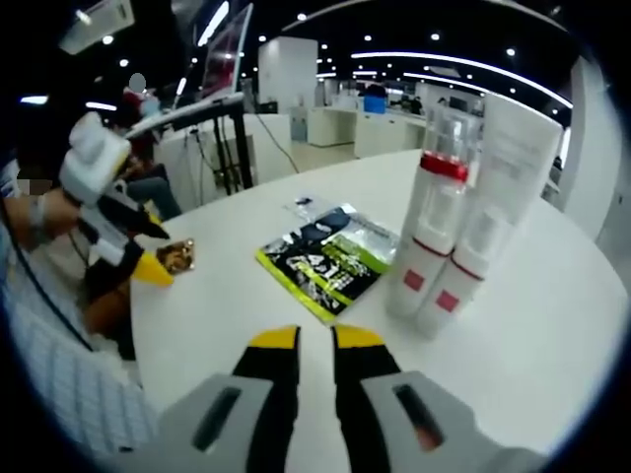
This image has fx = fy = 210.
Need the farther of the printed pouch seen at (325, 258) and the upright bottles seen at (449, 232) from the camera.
printed pouch
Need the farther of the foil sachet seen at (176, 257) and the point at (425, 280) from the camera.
foil sachet seen at (176, 257)
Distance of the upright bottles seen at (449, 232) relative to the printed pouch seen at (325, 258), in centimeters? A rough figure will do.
14
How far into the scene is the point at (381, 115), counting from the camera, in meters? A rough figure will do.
2.15
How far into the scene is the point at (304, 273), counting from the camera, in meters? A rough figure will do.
0.21
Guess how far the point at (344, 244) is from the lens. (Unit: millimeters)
246
